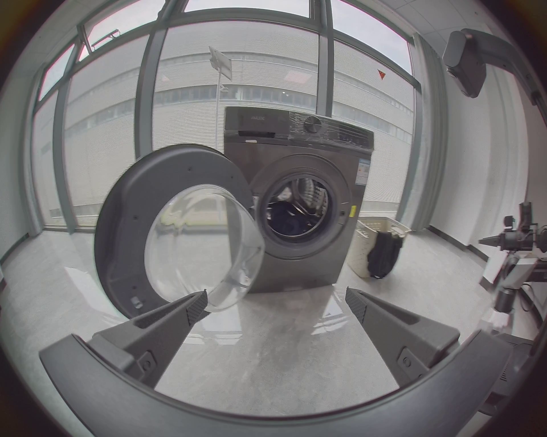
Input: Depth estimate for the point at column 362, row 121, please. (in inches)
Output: About 46.2 inches
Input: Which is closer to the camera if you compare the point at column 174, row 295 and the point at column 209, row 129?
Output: The point at column 174, row 295
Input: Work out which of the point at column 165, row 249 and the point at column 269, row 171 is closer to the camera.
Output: The point at column 165, row 249
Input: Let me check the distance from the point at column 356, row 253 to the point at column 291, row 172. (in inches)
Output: About 28.6 inches
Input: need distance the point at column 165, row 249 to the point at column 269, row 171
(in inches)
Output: About 15.3 inches
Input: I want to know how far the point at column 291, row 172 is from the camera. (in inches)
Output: About 20.1 inches
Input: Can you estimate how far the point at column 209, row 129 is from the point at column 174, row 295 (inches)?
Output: About 46.8 inches
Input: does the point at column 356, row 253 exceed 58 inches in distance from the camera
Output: Nope
